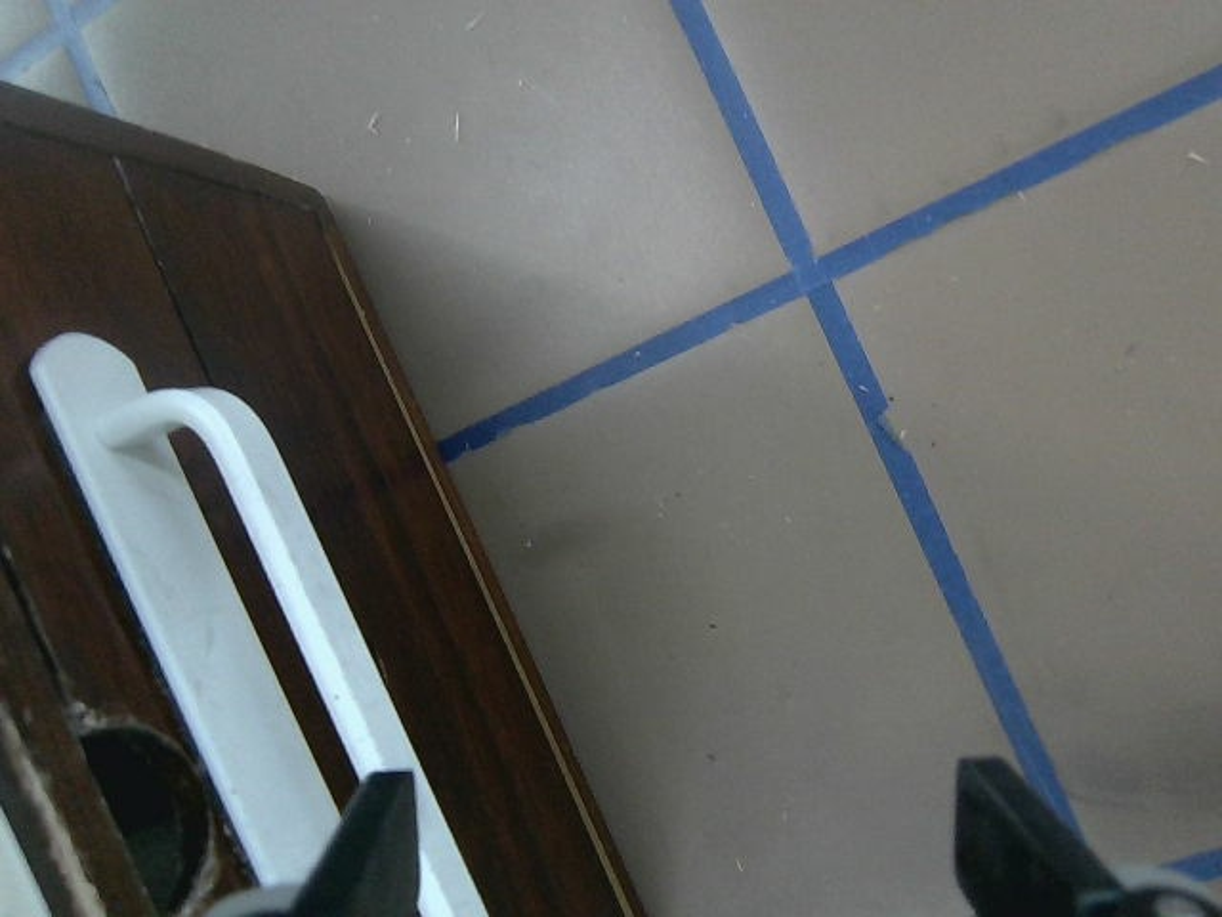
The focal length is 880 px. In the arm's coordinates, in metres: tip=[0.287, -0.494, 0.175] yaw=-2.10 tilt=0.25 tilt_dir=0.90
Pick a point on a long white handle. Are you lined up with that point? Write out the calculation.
Long white handle: at (111, 425)
Spot straight below the gripper: (764, 586)
Gap right in the picture ≈ -0.130 m
Gap up in the picture ≈ 0.066 m
Picture right, in the arm's axes = (cos(yaw), sin(yaw)) = (cos(-2.10), sin(-2.10)) = (-0.505, -0.863)
Picture up, in the arm's axes = (-sin(yaw), cos(yaw)) = (0.863, -0.505)
Move = gap right × picture right + gap up × picture up = -0.130 × (-0.505, -0.863) + 0.066 × (0.863, -0.505) = (0.123, 0.079) m
Goal = tip + move = (0.287, -0.494) + (0.123, 0.079) = (0.410, -0.415) m
Length of the move = √(0.123² + 0.079²) = 0.146 m
Lined up (within 0.02 m)? 0.146 ≥ 0.02, so no
